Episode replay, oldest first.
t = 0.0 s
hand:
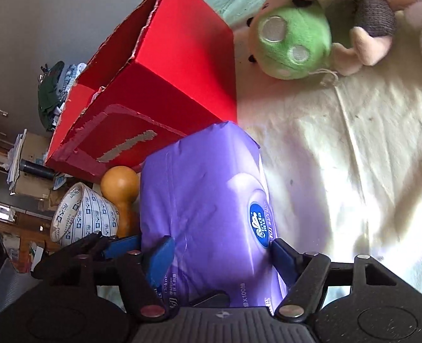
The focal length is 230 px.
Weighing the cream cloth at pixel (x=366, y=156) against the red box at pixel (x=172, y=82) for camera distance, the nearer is the cream cloth.
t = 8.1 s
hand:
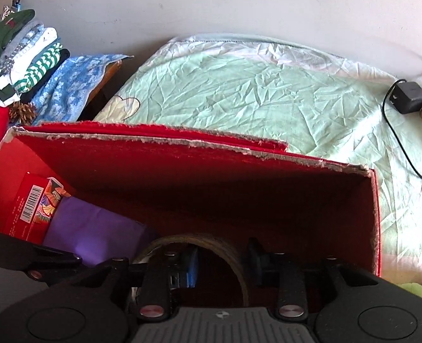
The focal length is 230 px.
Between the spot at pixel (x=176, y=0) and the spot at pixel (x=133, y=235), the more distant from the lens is the spot at pixel (x=176, y=0).
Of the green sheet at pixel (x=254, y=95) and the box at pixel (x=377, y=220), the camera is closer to the box.
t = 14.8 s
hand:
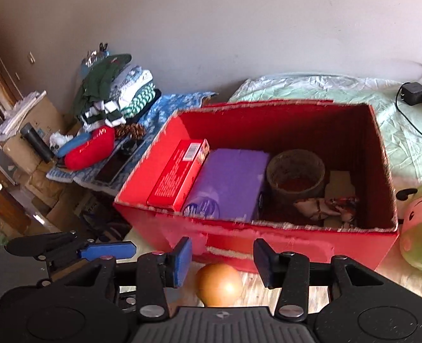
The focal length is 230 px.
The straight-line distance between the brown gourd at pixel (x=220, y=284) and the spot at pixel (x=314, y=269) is 17.4 cm.
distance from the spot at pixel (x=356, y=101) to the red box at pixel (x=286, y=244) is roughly 43.4 cm
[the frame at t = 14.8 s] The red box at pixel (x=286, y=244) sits 18.5 cm from the camera.
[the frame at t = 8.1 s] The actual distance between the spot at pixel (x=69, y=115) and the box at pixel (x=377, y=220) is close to 46.4 cm.
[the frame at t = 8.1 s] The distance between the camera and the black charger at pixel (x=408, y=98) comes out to 25.8 cm.
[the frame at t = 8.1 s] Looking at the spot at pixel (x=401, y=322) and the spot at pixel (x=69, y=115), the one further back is the spot at pixel (x=69, y=115).
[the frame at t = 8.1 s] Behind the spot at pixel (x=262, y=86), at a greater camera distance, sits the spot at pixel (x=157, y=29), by 12.3 cm.
